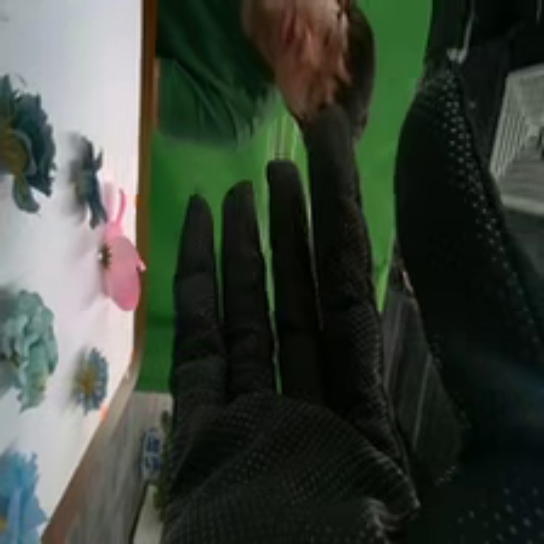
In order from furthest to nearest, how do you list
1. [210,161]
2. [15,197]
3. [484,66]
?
[484,66] > [210,161] > [15,197]

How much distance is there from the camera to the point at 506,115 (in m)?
1.776

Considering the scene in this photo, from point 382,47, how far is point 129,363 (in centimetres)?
145.1

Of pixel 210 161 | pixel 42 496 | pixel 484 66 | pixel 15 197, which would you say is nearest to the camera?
pixel 15 197

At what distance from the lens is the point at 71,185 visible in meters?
0.237

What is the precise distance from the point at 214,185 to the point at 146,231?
3.020 ft

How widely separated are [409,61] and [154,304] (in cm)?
148.7

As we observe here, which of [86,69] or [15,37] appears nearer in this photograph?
[15,37]

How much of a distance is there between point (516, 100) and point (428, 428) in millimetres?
1499

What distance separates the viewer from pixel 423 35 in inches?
56.59

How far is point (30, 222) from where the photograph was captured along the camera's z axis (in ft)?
0.637

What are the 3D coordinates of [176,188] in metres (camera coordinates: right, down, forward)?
(-0.464, -0.217, 1.290)

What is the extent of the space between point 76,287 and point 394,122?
1.496 meters

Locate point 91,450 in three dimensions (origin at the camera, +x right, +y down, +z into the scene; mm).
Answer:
(-204, 113, 303)

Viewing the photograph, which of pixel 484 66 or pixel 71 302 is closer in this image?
pixel 71 302

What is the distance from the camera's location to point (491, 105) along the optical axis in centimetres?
206.8

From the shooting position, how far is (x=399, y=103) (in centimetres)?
142.6

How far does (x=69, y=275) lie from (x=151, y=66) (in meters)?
0.237

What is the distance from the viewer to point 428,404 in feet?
7.633

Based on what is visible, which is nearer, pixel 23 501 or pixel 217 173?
pixel 23 501

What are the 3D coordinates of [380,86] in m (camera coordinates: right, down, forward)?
(0.543, -0.534, 1.407)

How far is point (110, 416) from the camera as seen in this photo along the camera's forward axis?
1.132ft

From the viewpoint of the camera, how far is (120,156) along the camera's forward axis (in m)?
0.322
